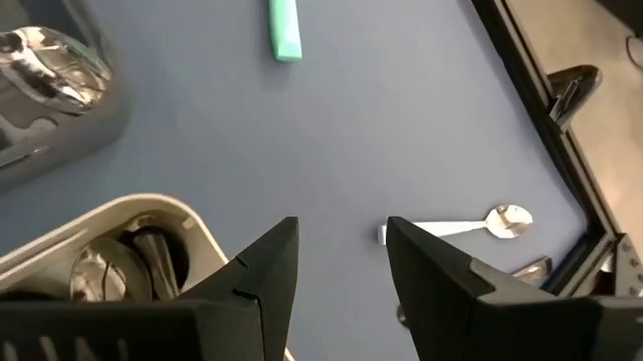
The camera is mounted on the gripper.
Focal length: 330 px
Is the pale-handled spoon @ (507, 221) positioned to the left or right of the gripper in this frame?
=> Right
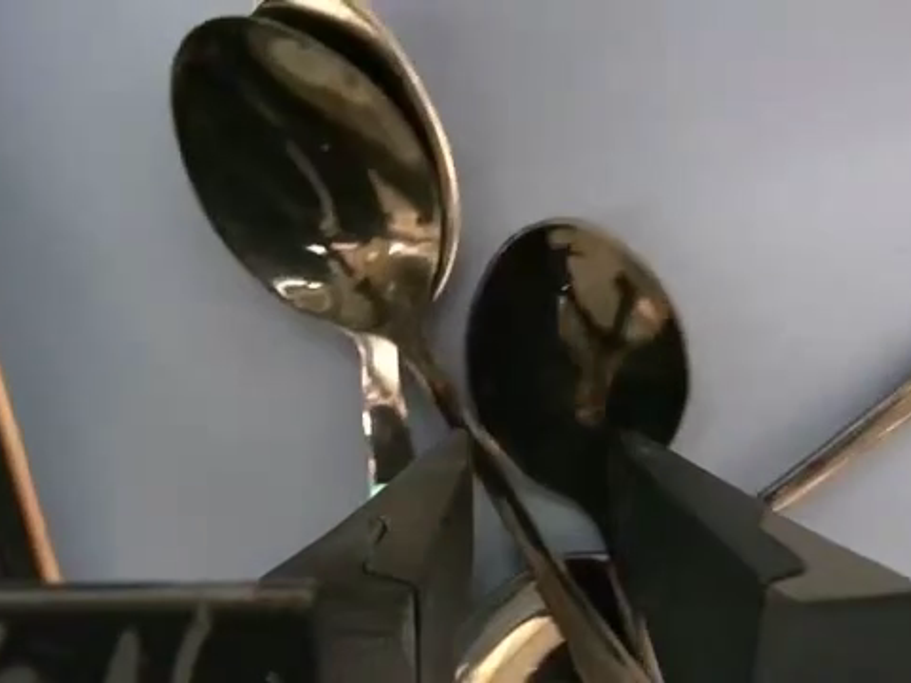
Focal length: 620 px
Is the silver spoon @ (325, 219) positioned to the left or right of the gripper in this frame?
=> Left
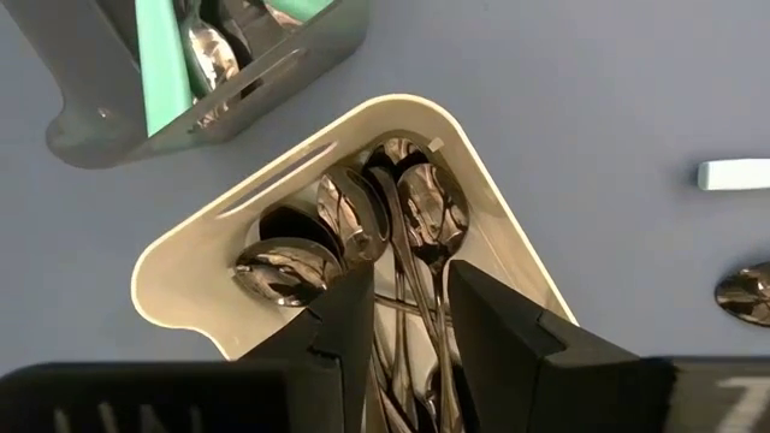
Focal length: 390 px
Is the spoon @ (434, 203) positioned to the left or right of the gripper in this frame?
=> Right
